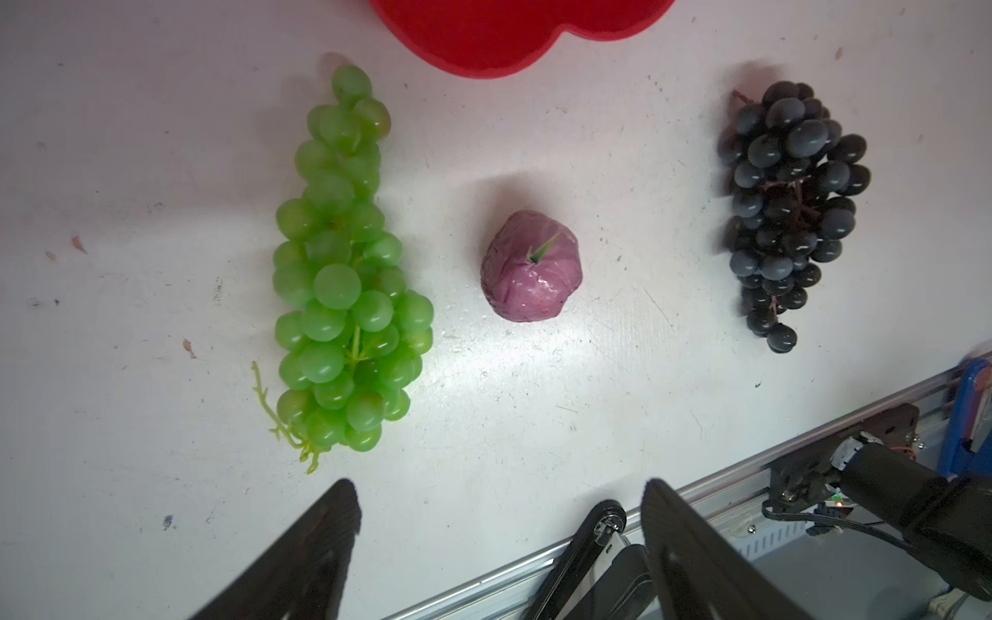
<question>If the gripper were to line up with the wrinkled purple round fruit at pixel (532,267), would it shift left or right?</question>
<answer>right</answer>
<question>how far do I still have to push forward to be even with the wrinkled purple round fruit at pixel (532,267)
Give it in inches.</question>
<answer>4.0in</answer>
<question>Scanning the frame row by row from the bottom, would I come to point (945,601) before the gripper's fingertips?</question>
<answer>yes</answer>
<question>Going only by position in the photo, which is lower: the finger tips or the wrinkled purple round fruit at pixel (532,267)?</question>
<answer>the finger tips</answer>
